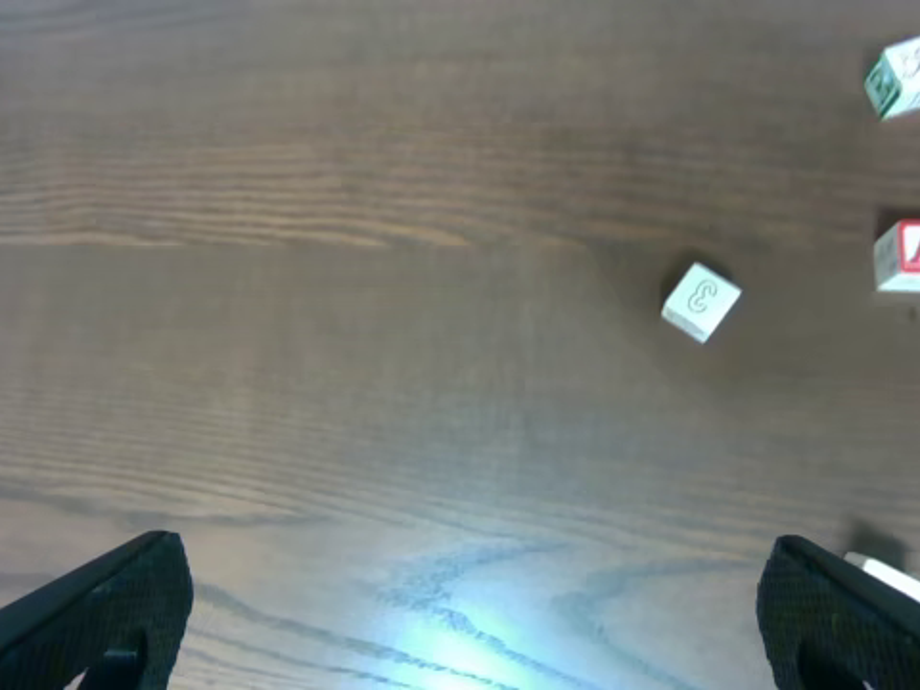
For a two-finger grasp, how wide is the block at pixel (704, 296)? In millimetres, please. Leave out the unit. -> 29
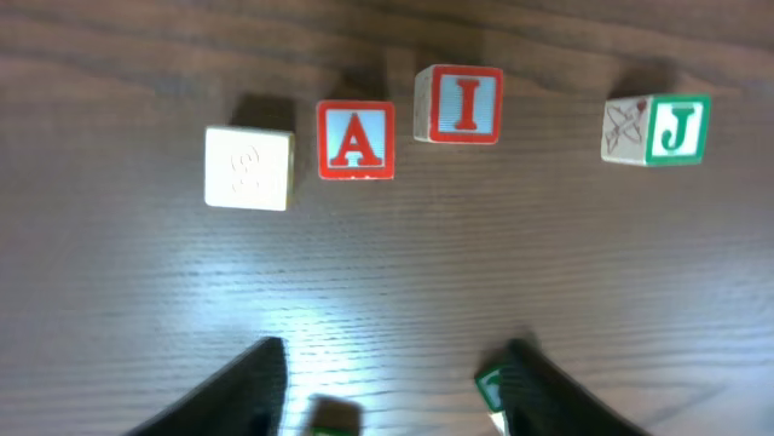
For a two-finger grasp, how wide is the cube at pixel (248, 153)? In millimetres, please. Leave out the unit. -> 31
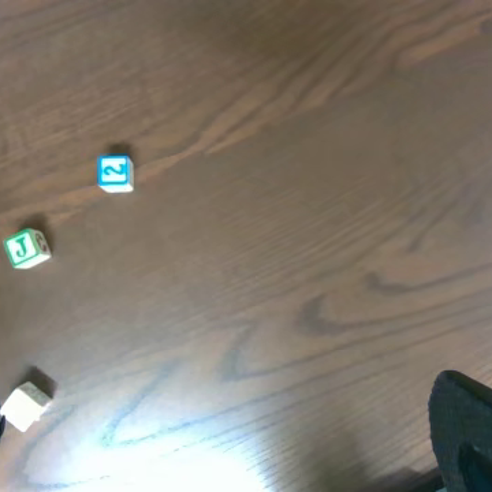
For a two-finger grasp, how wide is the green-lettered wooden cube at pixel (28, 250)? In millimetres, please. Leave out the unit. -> 38
